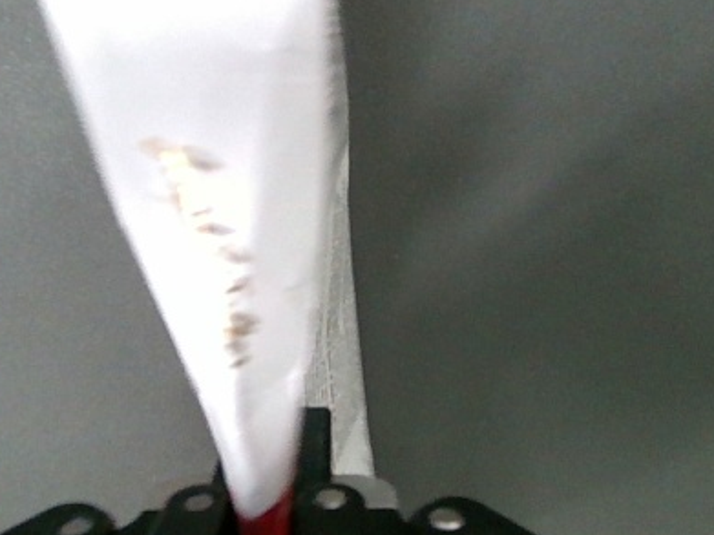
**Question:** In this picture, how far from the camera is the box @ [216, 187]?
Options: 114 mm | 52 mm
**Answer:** 114 mm

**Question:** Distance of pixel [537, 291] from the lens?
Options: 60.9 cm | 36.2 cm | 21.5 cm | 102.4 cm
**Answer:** 21.5 cm

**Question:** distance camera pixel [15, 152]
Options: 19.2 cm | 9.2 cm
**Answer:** 19.2 cm

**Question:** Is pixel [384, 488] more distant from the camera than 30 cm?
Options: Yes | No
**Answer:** No

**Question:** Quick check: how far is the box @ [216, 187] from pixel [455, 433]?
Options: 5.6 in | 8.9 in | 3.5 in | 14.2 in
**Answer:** 5.6 in

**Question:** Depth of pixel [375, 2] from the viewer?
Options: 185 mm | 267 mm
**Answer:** 185 mm

